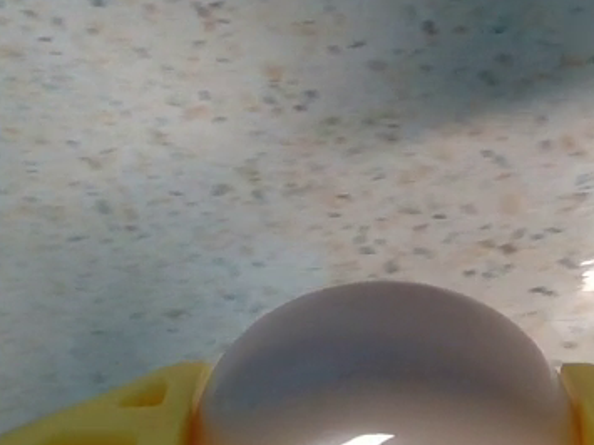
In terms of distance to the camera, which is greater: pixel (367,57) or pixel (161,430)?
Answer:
pixel (367,57)
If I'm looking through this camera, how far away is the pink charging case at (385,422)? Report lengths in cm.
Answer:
7.4 centimeters
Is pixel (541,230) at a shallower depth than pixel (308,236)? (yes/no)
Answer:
yes
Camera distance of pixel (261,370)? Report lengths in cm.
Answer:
8.0 centimeters
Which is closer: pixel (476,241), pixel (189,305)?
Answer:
pixel (476,241)
